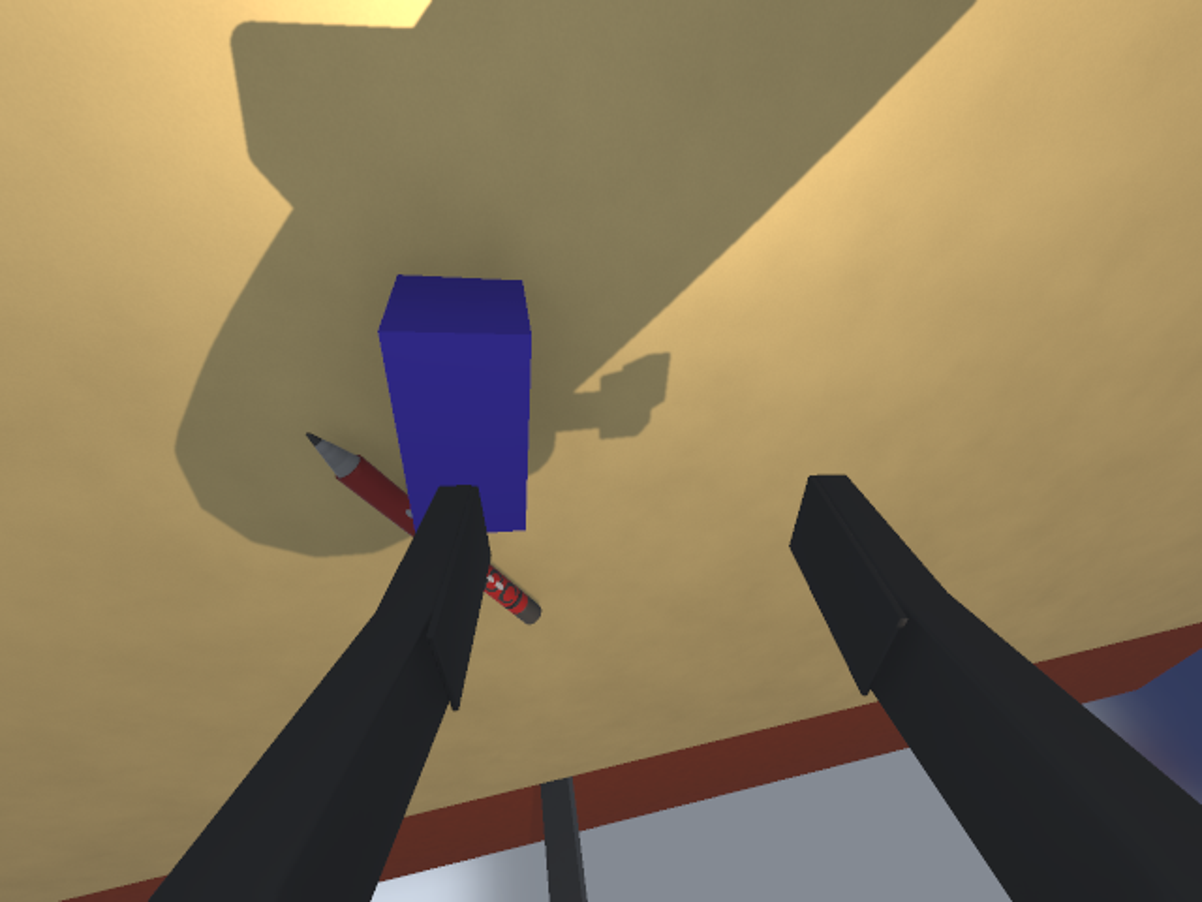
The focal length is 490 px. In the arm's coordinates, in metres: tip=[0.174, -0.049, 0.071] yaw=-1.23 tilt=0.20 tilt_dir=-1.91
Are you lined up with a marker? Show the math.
Marker: at (399, 512)
Going straight down, the gripper lands at: (581, 334)
Gap right in the image: about -0.074 m
Gap up in the image: about -0.059 m
Image right, in the arm's axes = (cos(yaw), sin(yaw)) = (cos(-1.23), sin(-1.23)) = (0.334, -0.942)
Image up, in the arm's axes = (-sin(yaw), cos(yaw)) = (0.942, 0.334)
Move = gap right * image right + gap up * image up = -0.074 * (0.334, -0.942) + (-0.059) * (0.942, 0.334) = (-0.080, 0.050) m
Goal = tip + move = (0.174, -0.049) + (-0.080, 0.050) = (0.094, 0.001) m
Distance to move = sqrt((-0.080)^2 + 0.050^2) = 0.094 m
Lined up (within 0.02 m)? 0.094 >= 0.02, so no
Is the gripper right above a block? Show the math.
Block: at (461, 389)
Going straight down, the gripper lands at: (581, 334)
Gap right in the image: about -0.037 m
Gap up in the image: about 0.007 m (measured in the arm's xy plane; from this camera angle, the point appears below the landing spot)
Image right, in the arm's axes = (cos(yaw), sin(yaw)) = (cos(-1.23), sin(-1.23)) = (0.334, -0.942)
Image up, in the arm's axes = (-sin(yaw), cos(yaw)) = (0.942, 0.334)
Move = gap right * image right + gap up * image up = -0.037 * (0.334, -0.942) + 0.007 * (0.942, 0.334) = (-0.006, 0.037) m
Goal = tip + move = (0.174, -0.049) + (-0.006, 0.037) = (0.168, -0.012) m
Distance to move = sqrt((-0.006)^2 + 0.037^2) = 0.037 m
Lined up (within 0.02 m)? 0.037 >= 0.02, so no
